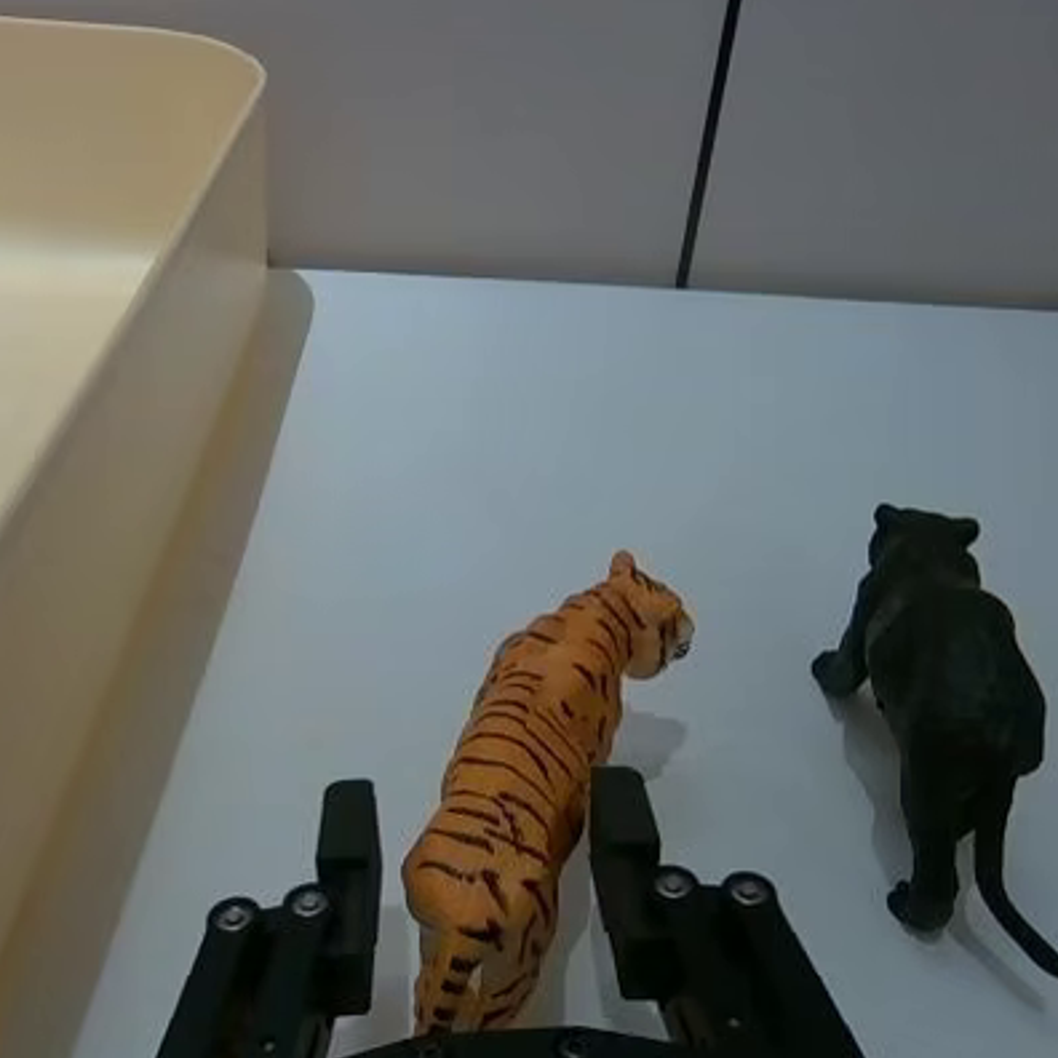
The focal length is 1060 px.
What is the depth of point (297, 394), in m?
0.335
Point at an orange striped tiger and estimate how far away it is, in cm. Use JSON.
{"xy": [530, 749], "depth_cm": 16.9}
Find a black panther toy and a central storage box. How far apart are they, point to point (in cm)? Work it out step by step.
Black panther toy: pixel (947, 687), depth ~ 18.5 cm
Central storage box: pixel (12, 431), depth ~ 31.8 cm
Gap in the image plane ~ 23.1 cm
Depth gap = 31.8 - 18.5 = 13.3 cm
Straight-line distance = sqrt(gap in the image plane**2 + depth gap**2) = sqrt(23.1**2 + 13.3**2) = 26.7 cm
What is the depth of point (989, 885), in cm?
19.6
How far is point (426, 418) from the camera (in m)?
0.330
